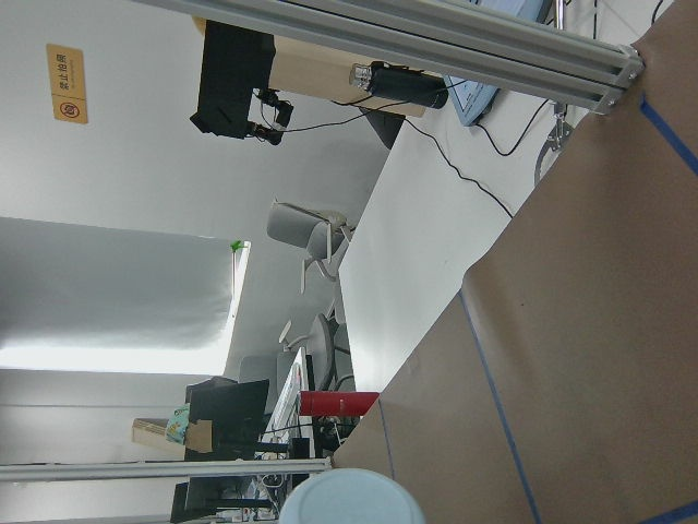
Report the depth value at point (75, 478).
1192 millimetres
Guess how far point (436, 134) is from the lens.
1204 millimetres
Distance between point (489, 374) and point (419, 323) please
454 millimetres
Please determine whether point (419, 323) is closer to the camera than point (472, 56).
No
